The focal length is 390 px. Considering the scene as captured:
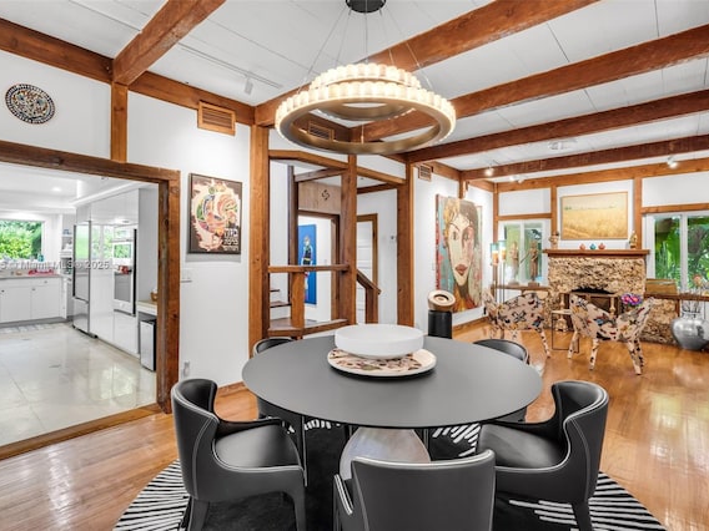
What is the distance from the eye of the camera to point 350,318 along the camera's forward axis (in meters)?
5.03

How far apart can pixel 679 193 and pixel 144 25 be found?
7.97m

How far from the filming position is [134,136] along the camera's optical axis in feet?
10.7

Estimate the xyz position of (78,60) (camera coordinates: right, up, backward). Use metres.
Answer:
(-2.09, 1.55, -2.93)

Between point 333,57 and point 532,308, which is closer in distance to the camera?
point 333,57

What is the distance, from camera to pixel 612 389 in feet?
14.0

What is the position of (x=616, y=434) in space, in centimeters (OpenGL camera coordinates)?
(209, -135, -318)

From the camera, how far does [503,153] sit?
20.8ft

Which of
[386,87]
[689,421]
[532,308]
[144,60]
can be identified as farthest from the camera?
[532,308]

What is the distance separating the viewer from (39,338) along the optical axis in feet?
21.1

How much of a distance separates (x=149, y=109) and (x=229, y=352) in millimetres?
2374

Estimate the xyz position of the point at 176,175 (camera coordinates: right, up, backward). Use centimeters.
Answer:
(-161, 82, -352)

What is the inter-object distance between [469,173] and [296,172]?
3.29 metres

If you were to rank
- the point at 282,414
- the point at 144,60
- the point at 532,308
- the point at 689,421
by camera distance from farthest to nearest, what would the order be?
1. the point at 532,308
2. the point at 689,421
3. the point at 144,60
4. the point at 282,414

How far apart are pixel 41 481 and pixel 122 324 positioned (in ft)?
11.7

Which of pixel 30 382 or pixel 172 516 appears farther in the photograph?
pixel 30 382

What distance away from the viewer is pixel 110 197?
20.1 ft

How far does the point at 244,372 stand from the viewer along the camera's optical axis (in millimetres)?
2053

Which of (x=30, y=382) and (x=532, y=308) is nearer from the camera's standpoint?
(x=30, y=382)

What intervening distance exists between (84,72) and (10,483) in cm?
289

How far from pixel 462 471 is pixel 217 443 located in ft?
4.28

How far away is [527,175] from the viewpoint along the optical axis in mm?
7640

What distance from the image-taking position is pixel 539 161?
674 centimetres
